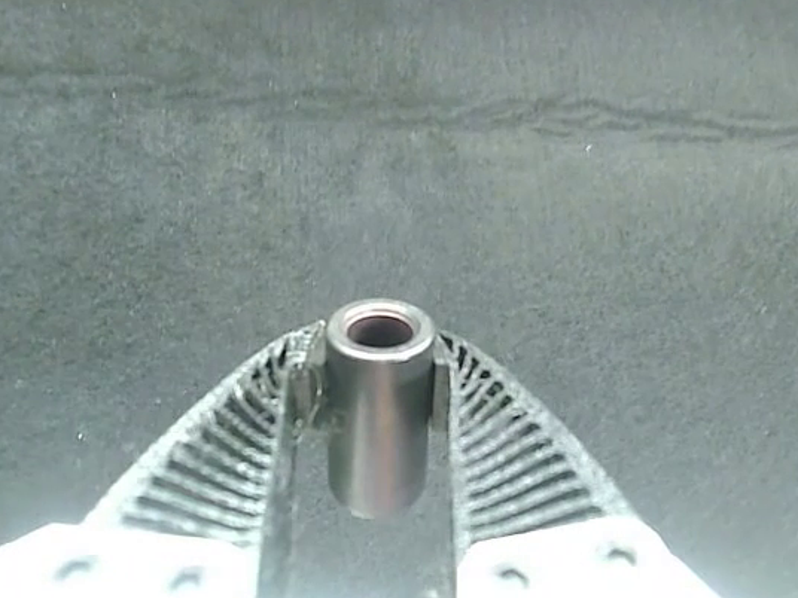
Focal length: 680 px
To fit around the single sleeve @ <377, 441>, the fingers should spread 2 cm.
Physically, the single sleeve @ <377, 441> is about 4 cm in length.
